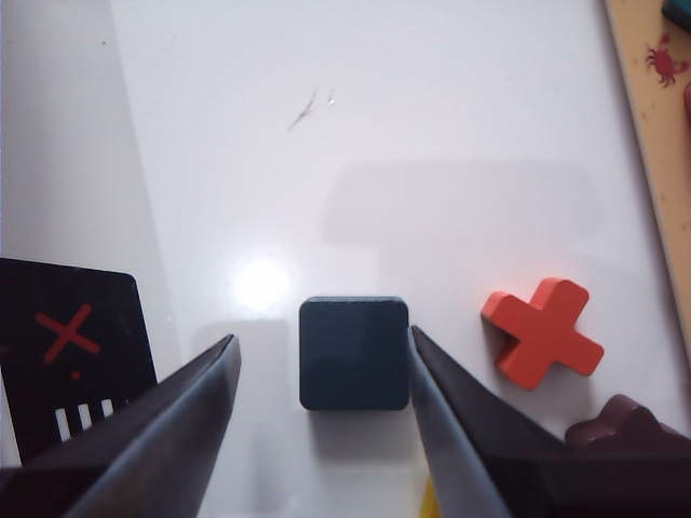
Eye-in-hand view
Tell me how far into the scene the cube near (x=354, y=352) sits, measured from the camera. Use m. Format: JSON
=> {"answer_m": 0.148}
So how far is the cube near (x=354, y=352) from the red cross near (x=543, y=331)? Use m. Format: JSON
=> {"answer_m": 0.058}
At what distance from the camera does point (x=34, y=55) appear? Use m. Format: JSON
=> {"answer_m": 0.203}
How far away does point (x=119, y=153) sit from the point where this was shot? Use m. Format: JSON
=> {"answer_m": 0.204}
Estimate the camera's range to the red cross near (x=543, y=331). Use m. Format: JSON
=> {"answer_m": 0.149}
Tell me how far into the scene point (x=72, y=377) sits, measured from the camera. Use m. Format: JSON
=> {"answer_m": 0.209}
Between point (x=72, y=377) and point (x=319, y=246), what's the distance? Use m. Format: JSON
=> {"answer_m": 0.128}
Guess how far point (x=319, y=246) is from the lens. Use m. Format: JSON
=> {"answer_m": 0.163}
